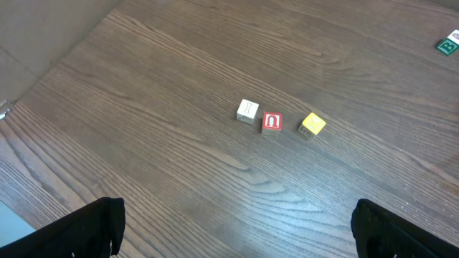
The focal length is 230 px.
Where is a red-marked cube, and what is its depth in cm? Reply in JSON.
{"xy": [271, 127], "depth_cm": 38.6}
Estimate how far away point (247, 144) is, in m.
0.407
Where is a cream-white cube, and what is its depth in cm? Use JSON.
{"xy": [247, 110], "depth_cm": 39.9}
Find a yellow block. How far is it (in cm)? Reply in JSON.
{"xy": [313, 122], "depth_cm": 38.6}
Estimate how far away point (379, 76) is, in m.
0.450
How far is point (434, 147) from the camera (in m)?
0.396
